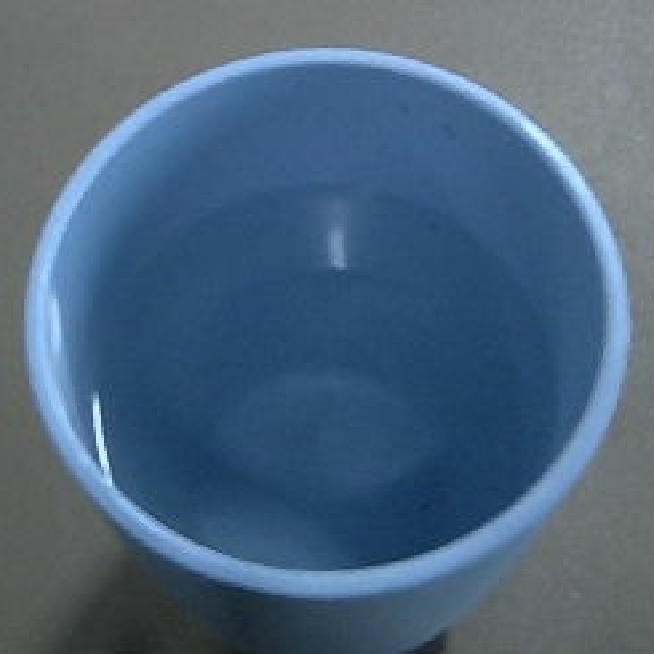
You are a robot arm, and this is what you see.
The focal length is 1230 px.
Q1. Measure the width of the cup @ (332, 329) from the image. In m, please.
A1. 0.078 metres

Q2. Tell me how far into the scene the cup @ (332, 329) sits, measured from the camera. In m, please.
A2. 0.235 metres

